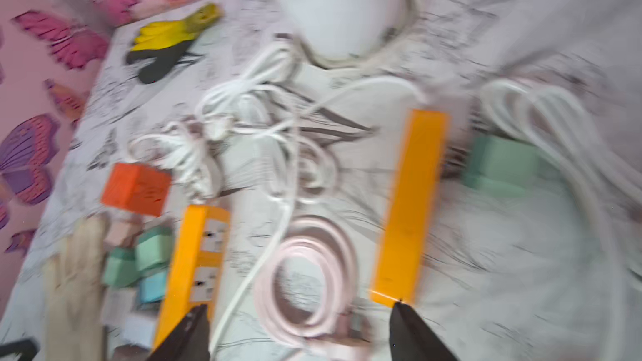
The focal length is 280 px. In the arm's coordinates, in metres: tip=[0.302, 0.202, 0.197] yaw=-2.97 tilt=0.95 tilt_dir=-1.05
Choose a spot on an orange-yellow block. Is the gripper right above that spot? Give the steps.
Orange-yellow block: at (410, 199)
Going straight down, the gripper lands at: (382, 307)
Gap right in the image ≈ 0.032 m
Gap up in the image ≈ 0.075 m
Image right, in the arm's axes = (cos(yaw), sin(yaw)) = (cos(-2.97), sin(-2.97)) = (-0.985, -0.171)
Image up, in the arm's axes = (-sin(yaw), cos(yaw)) = (0.171, -0.985)
Move = gap right · image right + gap up · image up = 0.032 · (-0.985, -0.171) + 0.075 · (0.171, -0.985) = (-0.019, -0.079) m
New position = tip + move = (0.302, 0.202) + (-0.019, -0.079) = (0.283, 0.123) m
Distance to move = √((-0.019)² + (-0.079)²) = 0.081 m
Lined up (within 0.02 m)? 0.081 ≥ 0.02, so no
